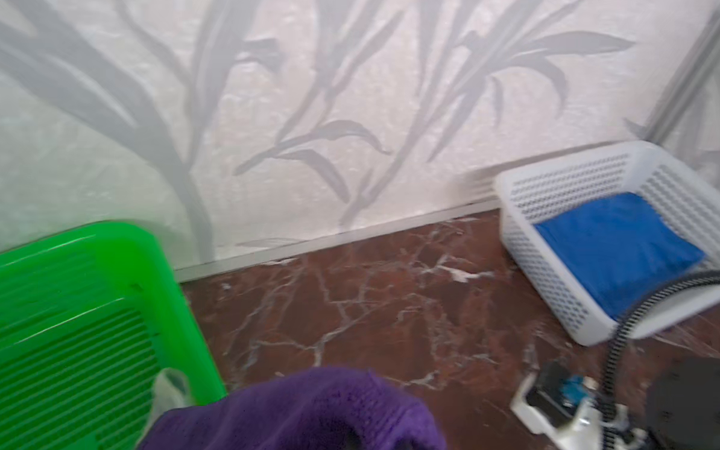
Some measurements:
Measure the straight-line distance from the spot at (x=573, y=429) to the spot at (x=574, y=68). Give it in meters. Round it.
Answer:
0.50 meters.
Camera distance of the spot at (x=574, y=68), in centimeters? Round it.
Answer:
59 centimeters.
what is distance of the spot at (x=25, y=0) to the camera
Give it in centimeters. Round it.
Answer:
34 centimeters.
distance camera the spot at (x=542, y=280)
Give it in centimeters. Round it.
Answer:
55 centimeters.
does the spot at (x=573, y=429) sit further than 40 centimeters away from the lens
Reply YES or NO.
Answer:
NO.
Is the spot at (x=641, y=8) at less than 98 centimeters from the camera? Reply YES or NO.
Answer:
YES.
